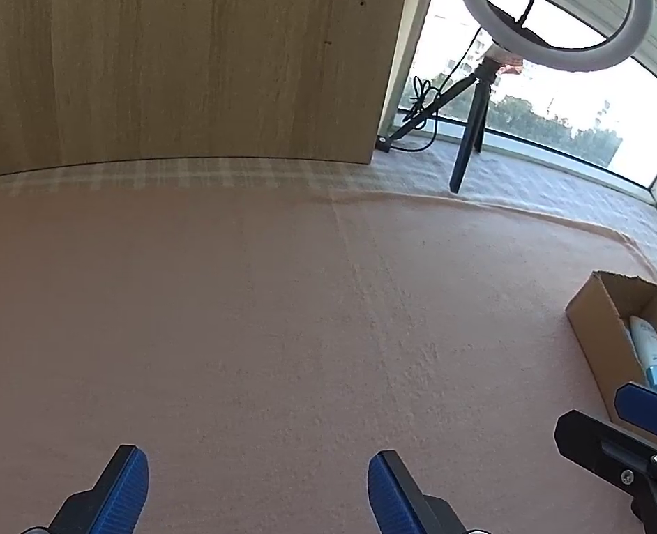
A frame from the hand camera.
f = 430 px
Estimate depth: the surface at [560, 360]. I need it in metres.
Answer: Around 0.382 metres.
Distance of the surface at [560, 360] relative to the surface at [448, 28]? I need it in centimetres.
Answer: Around 48.3 centimetres, point to point.
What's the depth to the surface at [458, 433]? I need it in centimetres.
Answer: The camera is 29.5 centimetres from the surface at [458, 433].
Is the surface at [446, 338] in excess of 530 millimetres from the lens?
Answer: no
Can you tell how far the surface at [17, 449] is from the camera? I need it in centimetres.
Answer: It's roughly 20.0 centimetres from the lens.
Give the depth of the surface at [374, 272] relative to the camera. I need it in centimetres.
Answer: Roughly 39.6 centimetres.
